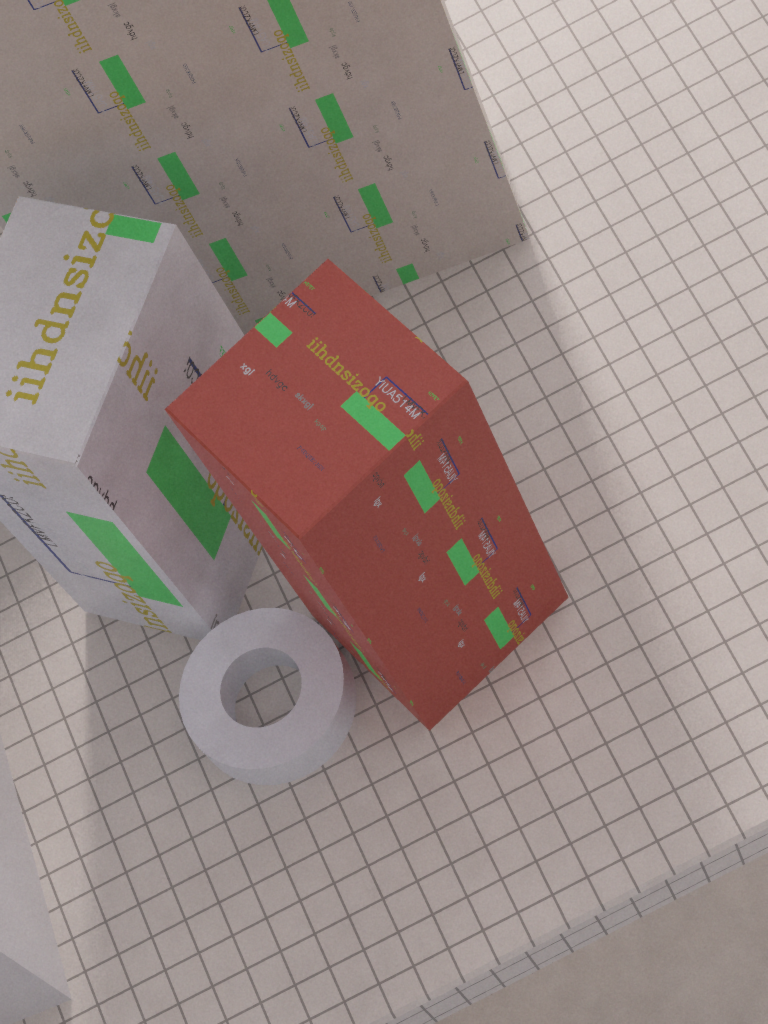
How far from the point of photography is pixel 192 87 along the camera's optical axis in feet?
2.83

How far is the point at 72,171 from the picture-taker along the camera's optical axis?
2.904 ft

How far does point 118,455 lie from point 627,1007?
0.80 m

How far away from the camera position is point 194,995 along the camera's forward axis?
2.948 ft

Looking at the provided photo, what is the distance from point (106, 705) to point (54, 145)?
223mm

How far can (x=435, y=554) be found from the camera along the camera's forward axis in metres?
0.83

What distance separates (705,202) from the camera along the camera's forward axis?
3.231ft

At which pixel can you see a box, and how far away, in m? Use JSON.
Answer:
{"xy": [374, 490], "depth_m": 0.774}

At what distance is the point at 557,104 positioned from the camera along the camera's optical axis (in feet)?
3.35

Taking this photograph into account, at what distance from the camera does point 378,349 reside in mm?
783

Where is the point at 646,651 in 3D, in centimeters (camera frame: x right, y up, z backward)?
(9.7, -5.2, -91.1)

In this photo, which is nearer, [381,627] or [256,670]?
[381,627]

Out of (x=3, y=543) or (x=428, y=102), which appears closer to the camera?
(x=428, y=102)

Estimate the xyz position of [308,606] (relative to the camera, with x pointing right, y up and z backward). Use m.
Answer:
(-0.029, -0.036, -0.932)

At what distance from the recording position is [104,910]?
36.27 inches

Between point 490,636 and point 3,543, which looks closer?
point 490,636

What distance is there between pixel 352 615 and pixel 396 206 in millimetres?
206

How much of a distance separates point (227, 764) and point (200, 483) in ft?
0.34
